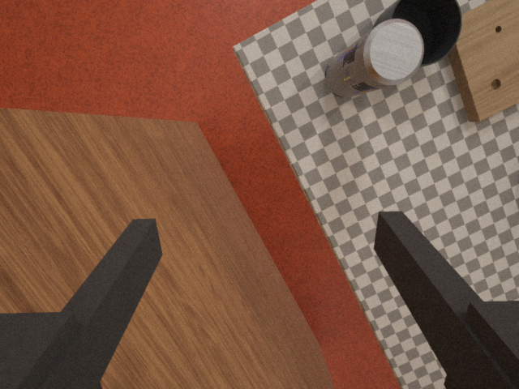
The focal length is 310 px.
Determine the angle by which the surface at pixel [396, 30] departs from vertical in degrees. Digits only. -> 90
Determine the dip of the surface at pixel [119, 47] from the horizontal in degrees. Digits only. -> 0
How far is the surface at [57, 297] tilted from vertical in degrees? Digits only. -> 0
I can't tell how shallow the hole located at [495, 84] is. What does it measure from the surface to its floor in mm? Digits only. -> 6
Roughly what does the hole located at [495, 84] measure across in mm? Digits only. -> 13
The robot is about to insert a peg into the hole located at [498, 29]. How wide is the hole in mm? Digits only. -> 8
